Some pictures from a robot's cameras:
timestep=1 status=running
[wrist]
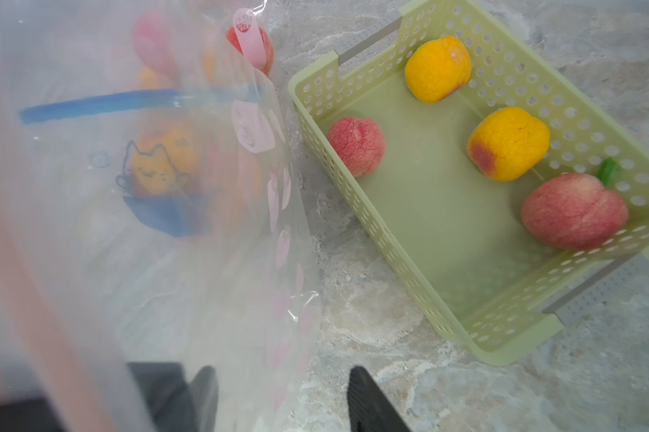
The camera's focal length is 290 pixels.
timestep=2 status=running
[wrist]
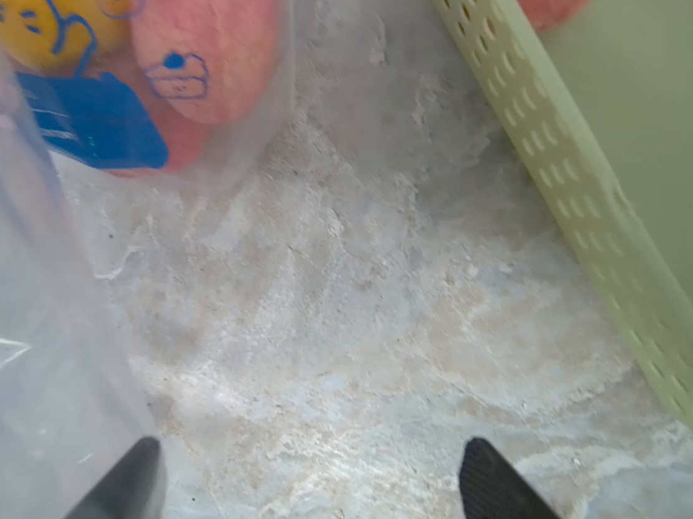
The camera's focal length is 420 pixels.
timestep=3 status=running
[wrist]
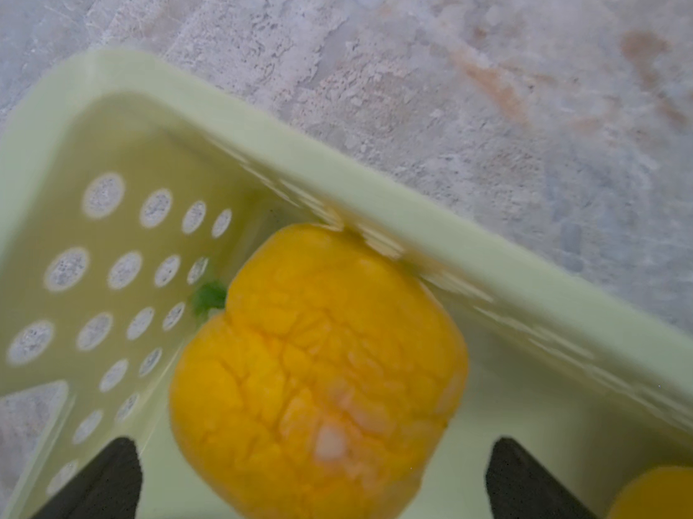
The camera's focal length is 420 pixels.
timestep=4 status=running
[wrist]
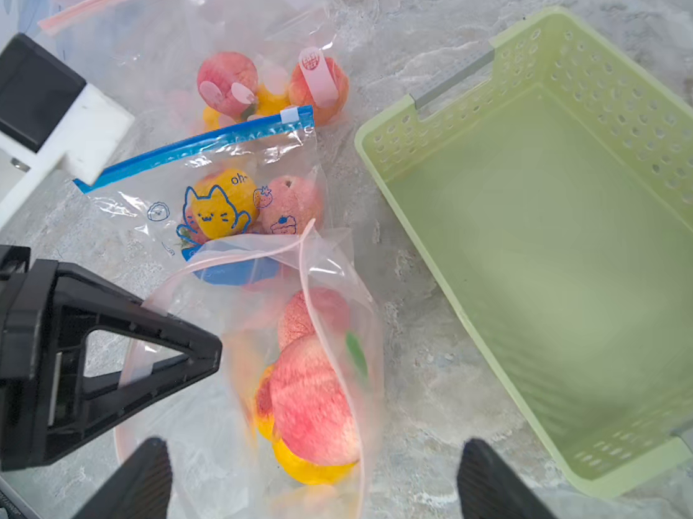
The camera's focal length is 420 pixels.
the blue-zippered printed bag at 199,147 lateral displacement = 10.3 cm left
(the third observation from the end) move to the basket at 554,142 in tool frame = 8.9 cm right, then 4.3 cm up, then 9.3 cm forward
